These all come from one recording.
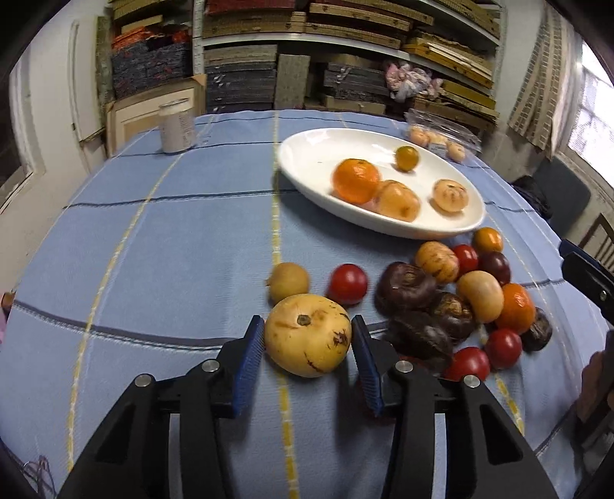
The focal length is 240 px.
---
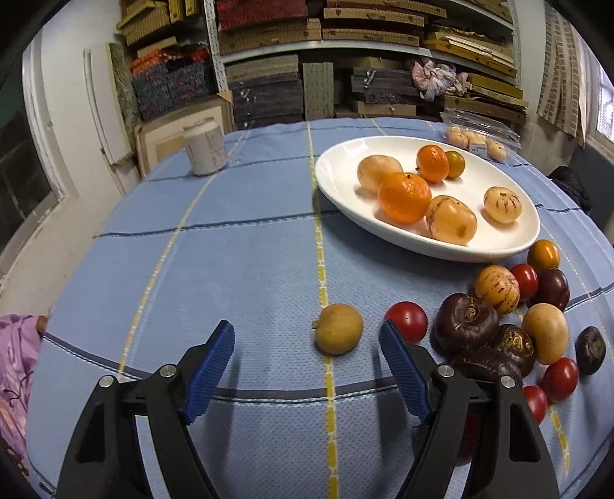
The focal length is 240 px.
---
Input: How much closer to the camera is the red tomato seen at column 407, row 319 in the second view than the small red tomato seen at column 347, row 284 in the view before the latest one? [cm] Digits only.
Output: 2.8
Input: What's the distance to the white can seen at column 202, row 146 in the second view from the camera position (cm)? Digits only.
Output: 30.6
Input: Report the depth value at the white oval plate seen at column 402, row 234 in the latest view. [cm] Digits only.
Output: 14.4
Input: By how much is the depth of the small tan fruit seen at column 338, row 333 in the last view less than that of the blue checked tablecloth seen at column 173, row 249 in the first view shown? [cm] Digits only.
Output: 6.0
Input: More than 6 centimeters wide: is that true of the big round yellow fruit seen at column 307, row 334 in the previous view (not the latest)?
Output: no
